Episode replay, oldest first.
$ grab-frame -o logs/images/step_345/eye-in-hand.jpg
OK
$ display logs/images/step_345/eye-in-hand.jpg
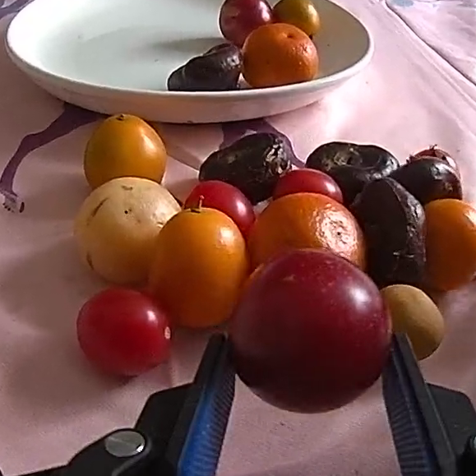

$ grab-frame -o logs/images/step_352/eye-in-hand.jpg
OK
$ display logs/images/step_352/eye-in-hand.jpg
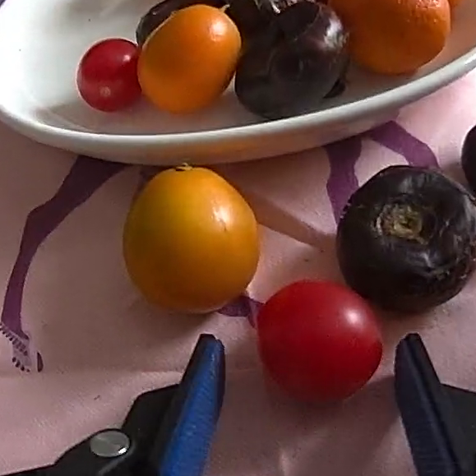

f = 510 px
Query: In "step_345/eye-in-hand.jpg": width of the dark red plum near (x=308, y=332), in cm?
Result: Roughly 3.5 cm.
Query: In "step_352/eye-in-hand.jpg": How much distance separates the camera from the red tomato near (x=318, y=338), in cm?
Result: Depth: 10.9 cm.
